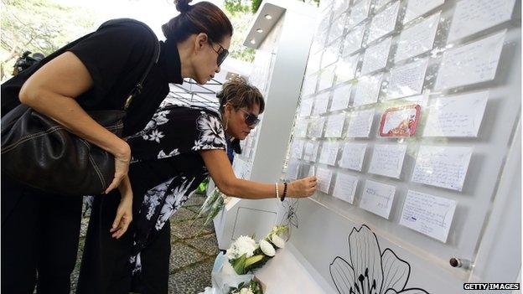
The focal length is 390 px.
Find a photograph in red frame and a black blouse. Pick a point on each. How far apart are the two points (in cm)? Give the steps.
Photograph in red frame: pixel (400, 121), depth ~ 95.1 cm
Black blouse: pixel (168, 166), depth ~ 120.3 cm
Gap in the image plane ~ 63.8 cm
Depth gap = 120.3 - 95.1 = 25.2 cm
Distance = sqrt(gap in the image plane**2 + depth gap**2) = sqrt(63.8**2 + 25.2**2) = 68.6 cm
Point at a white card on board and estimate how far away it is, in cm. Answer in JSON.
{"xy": [470, 63], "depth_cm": 78.7}
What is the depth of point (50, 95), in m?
0.841
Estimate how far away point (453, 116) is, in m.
0.805
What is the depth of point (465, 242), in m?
0.743
